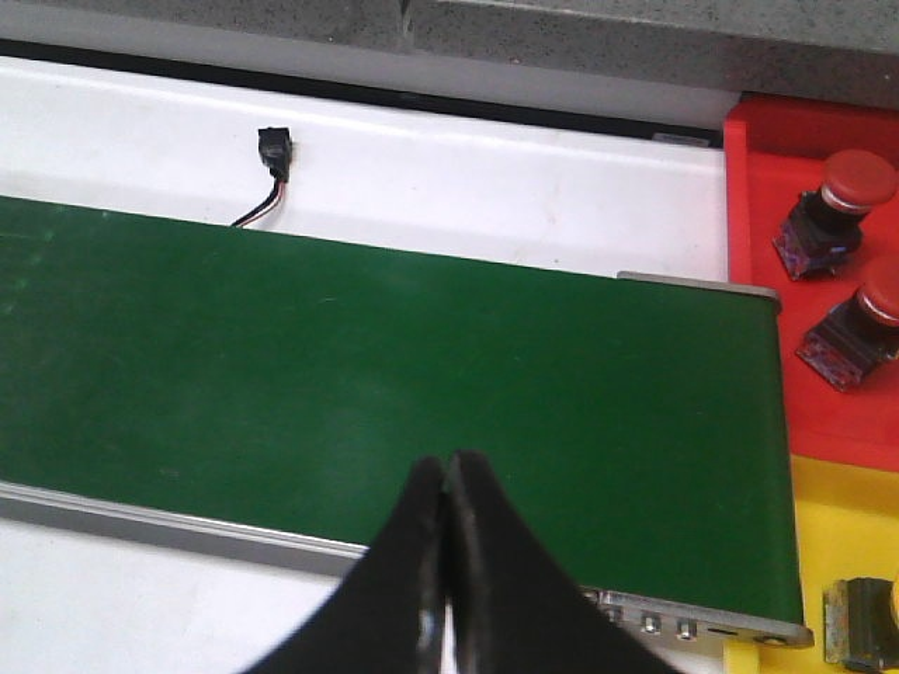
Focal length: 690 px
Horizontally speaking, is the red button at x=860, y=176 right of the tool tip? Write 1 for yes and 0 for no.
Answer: 1
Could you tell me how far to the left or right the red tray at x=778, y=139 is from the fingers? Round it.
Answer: Right by 21 cm
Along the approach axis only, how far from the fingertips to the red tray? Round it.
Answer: 38 cm
